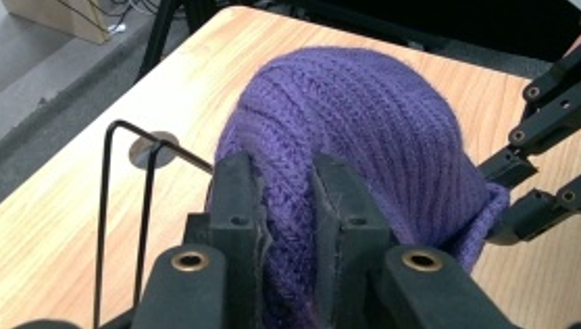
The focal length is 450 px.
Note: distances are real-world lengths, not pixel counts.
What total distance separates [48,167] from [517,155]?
0.377 m

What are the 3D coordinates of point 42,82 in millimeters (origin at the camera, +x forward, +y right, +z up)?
(1401, -822, 274)

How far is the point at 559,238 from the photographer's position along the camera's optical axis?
0.351 metres

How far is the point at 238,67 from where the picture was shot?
1.608ft

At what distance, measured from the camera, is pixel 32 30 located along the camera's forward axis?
5.266ft

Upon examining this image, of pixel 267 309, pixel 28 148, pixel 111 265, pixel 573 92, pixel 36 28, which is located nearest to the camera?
pixel 267 309

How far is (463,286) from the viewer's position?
6.8 centimetres

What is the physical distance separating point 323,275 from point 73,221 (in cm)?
33.6

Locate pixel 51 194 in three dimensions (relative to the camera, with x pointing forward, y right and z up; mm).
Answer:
(381, -216, -27)

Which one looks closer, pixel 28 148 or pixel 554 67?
pixel 554 67

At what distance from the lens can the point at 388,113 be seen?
130 millimetres

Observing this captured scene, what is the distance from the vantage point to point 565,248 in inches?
13.60

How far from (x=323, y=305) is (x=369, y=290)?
12 mm

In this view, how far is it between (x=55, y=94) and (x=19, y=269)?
3.932 ft

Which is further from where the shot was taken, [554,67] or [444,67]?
[444,67]

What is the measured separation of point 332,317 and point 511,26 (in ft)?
4.400

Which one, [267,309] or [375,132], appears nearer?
[267,309]

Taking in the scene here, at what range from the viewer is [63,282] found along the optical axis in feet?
1.074

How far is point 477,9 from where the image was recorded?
1255 mm

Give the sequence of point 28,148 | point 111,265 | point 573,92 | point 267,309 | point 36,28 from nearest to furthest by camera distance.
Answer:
point 267,309 < point 573,92 < point 111,265 < point 28,148 < point 36,28

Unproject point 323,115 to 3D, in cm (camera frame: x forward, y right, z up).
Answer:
(11.8, 0.8, 1.3)

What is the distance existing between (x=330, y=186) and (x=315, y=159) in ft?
0.049

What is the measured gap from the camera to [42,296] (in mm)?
319
